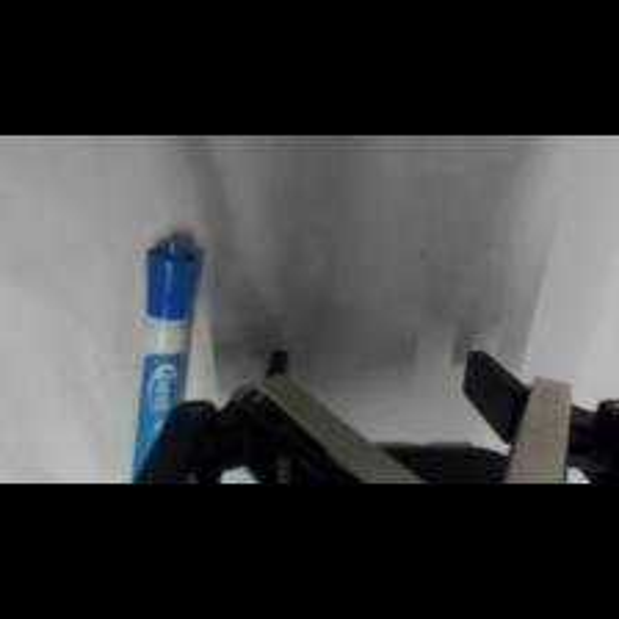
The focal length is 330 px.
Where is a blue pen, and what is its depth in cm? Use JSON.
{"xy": [172, 269], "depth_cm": 11.2}
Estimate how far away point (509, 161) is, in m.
0.14
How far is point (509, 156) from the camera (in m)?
0.14
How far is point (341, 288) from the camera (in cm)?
14.7
